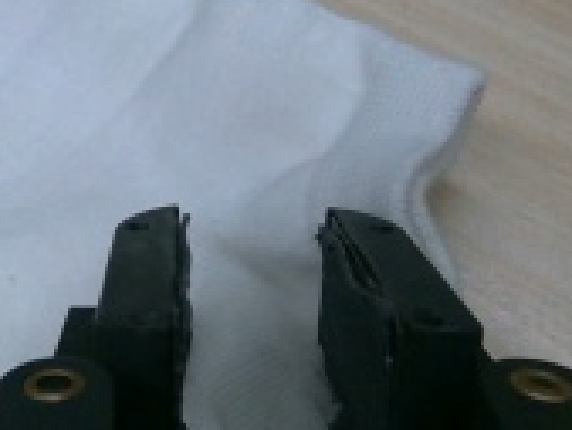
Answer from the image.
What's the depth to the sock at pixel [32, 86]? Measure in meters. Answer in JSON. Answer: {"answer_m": 0.142}
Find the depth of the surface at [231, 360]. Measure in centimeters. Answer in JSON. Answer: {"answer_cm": 9.5}
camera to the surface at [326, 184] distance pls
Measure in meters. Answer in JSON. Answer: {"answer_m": 0.106}
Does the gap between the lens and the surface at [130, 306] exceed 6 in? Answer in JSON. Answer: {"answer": false}
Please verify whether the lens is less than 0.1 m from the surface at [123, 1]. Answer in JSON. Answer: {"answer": false}
